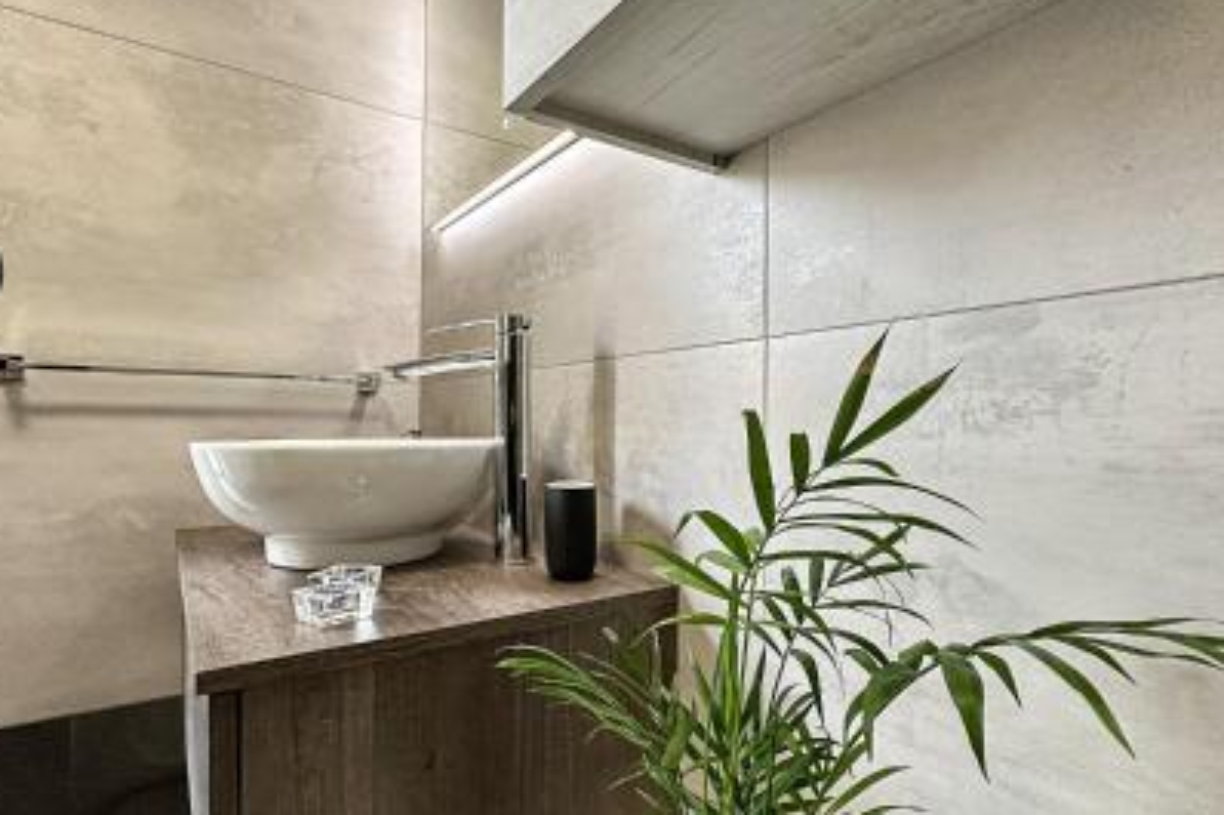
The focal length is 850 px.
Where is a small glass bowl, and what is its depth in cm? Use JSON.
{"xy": [336, 595], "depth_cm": 75.4}
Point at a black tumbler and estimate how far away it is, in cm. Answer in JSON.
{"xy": [570, 530], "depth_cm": 91.1}
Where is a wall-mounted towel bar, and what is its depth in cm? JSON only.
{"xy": [19, 373], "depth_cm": 120.6}
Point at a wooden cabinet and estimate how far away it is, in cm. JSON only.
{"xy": [392, 764], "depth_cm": 72.0}
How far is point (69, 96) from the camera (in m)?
1.231
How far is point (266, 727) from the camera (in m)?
0.658
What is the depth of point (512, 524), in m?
1.050
